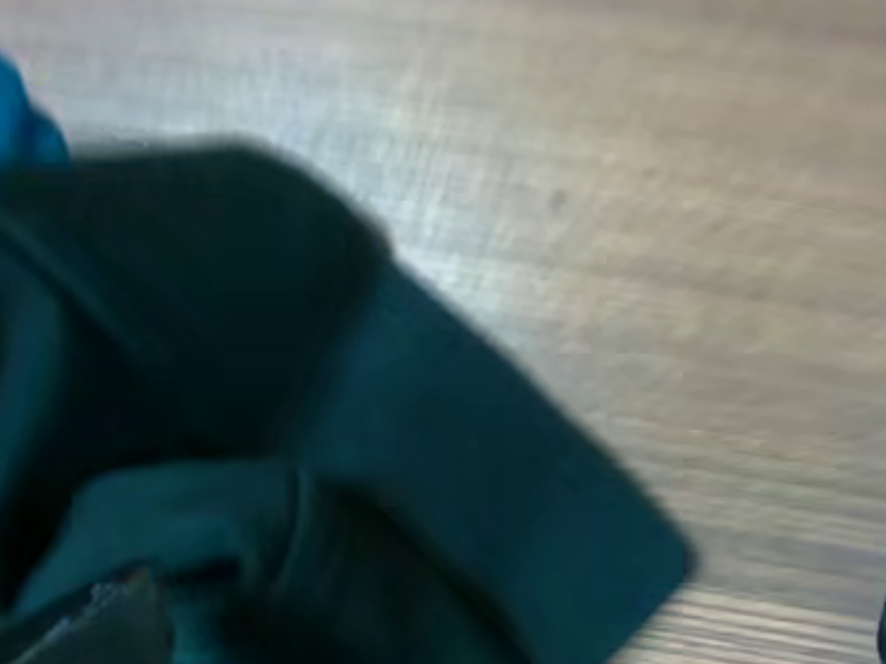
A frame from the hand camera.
How far is the black cloth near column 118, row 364 from the end of the gripper fingers? No need to be exact.
Answer: 9 cm
